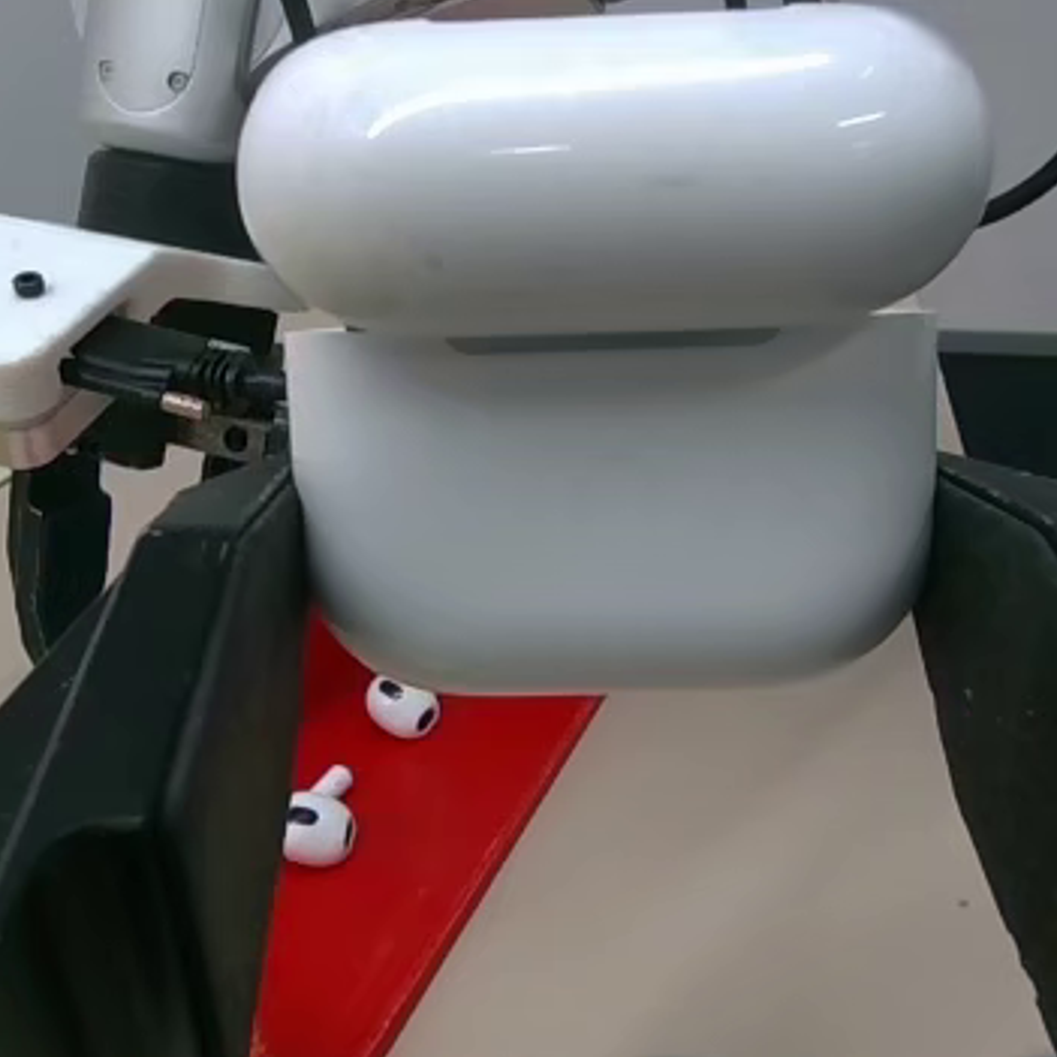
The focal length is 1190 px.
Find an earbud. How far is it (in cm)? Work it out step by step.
Location: (320, 832)
Edges: (319, 784), (319, 865)
Size in pixels = 865 − 784 = 81 px
Physical size ≈ 1.7 cm
Distance = focal length × physical size / size in pixels = 1190 × 1.7 / 81 = 25.0 cm
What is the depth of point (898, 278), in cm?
7.8
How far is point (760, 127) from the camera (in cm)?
7.2
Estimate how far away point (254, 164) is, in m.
0.08
